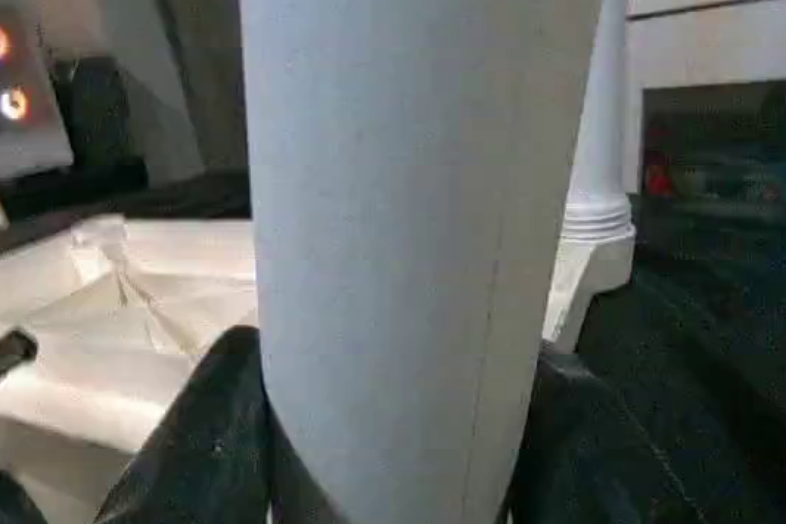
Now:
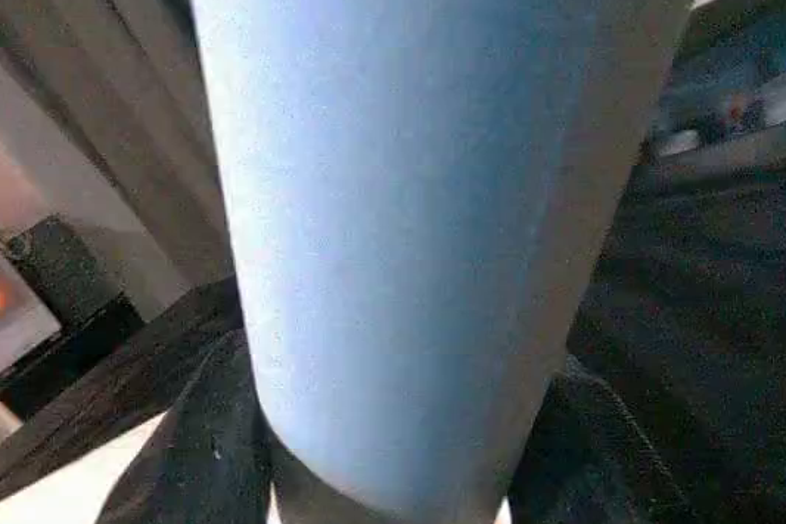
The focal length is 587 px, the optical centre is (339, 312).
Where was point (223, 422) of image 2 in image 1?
on the gripper
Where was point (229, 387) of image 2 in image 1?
on the gripper
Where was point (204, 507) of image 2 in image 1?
on the gripper
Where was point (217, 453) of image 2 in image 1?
on the gripper
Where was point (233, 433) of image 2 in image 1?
on the gripper
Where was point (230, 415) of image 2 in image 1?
on the gripper
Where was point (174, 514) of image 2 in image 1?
on the gripper
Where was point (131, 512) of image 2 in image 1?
on the gripper
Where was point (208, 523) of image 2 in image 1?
on the gripper
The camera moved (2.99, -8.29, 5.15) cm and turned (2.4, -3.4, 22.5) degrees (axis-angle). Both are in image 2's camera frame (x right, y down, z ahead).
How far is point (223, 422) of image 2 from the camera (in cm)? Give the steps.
Match in image 1: it moves with the camera, so can't triangulate
Depth by eye ≈ 7.7 cm
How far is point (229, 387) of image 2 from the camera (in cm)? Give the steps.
Match in image 1: it moves with the camera, so can't triangulate
Depth by eye ≈ 8.3 cm
